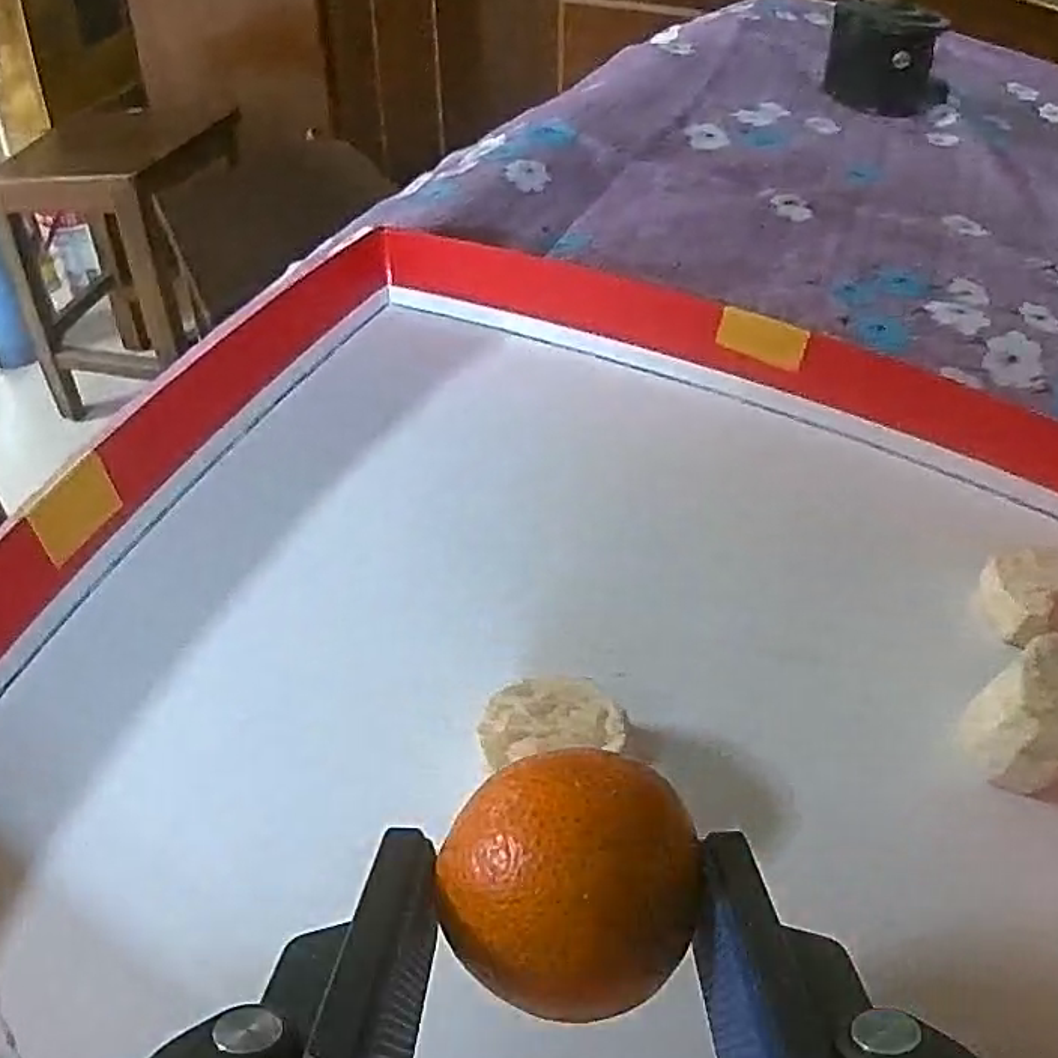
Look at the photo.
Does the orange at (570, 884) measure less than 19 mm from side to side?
no
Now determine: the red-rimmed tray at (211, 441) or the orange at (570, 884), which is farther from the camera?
red-rimmed tray
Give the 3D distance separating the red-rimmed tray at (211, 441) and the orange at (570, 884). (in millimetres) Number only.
181
